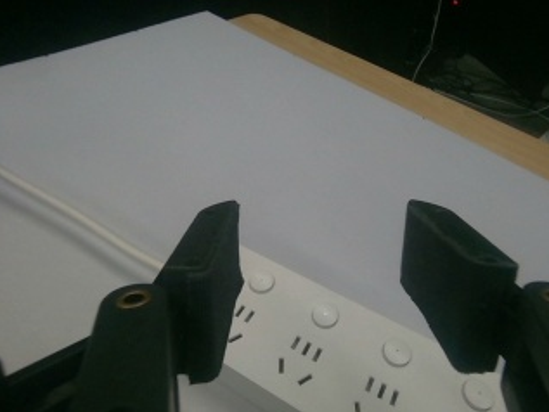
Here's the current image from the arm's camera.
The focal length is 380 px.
The spot at 89,322 sits 9.2in from the camera.
Comparing how far the spot at 297,341 and the spot at 251,99 are from the camera, the nearer is the spot at 297,341.
The picture puts the spot at 70,154 at a depth of 13.5in.
Subtracting the depth of the spot at 120,45 from that of the spot at 435,73 gives 49.9in.
Relative to the camera, the spot at 90,18 sits at a depth of 20.1in.
